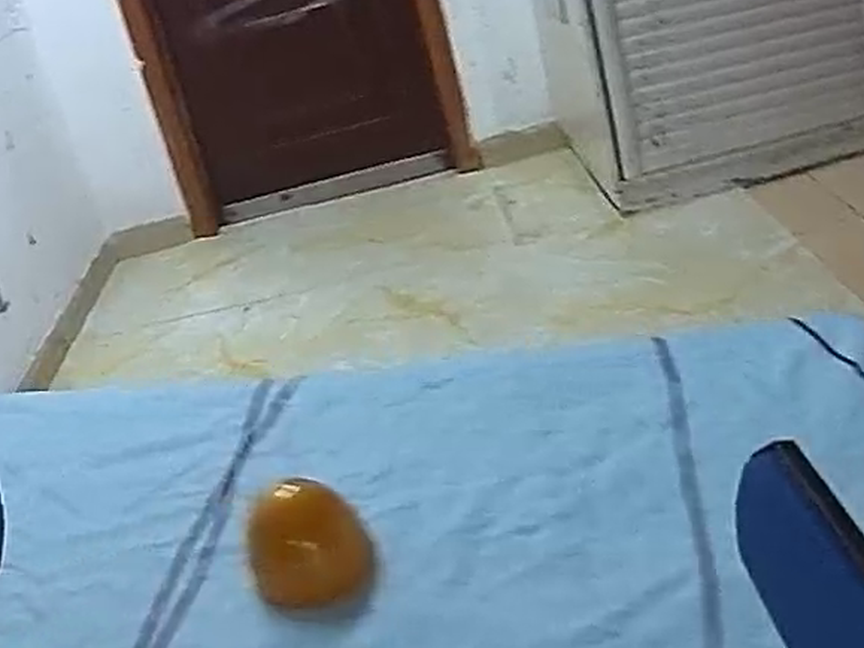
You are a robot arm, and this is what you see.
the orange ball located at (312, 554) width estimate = 3.6 centimetres.
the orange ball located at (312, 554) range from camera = 26.6 centimetres.
